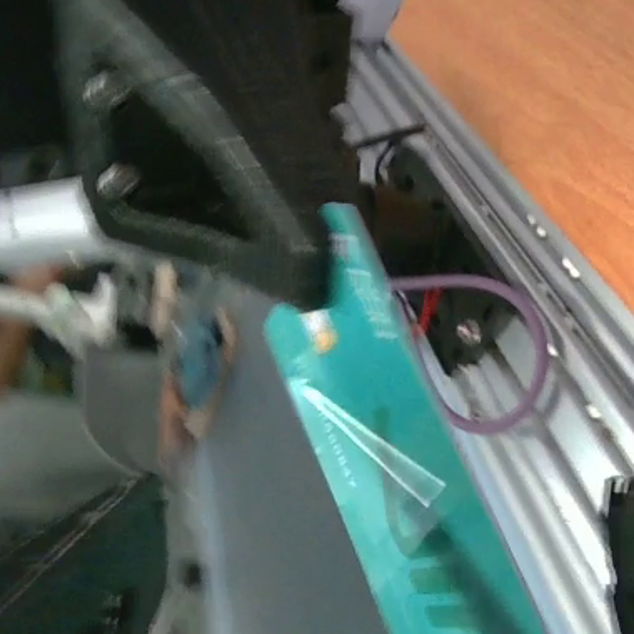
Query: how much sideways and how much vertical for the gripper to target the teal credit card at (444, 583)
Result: Right: 1.0 cm, down: 1.5 cm
